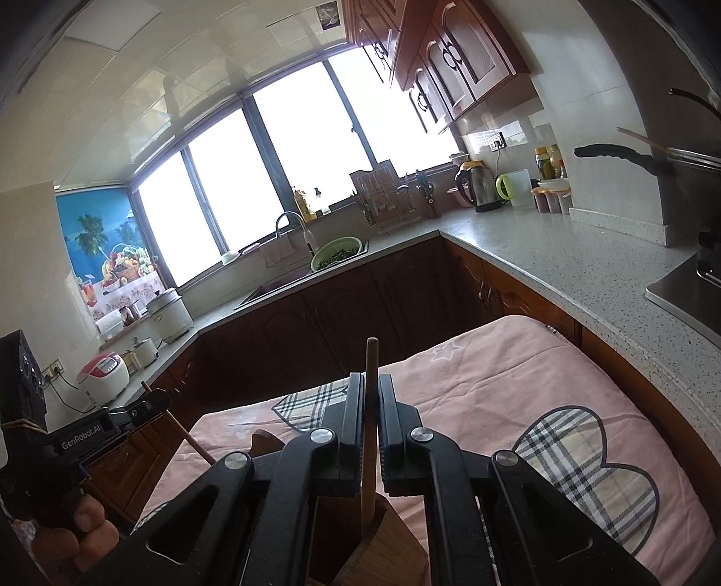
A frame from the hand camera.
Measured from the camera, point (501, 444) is twenty-four centimetres away.
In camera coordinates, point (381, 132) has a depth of one hundred fifty-five centimetres.
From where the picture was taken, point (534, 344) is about thirty-four centimetres away.
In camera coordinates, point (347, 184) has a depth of one hundred sixty-five centimetres.
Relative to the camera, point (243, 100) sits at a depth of one hundred forty centimetres.
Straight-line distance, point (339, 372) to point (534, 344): one hundred eleven centimetres.
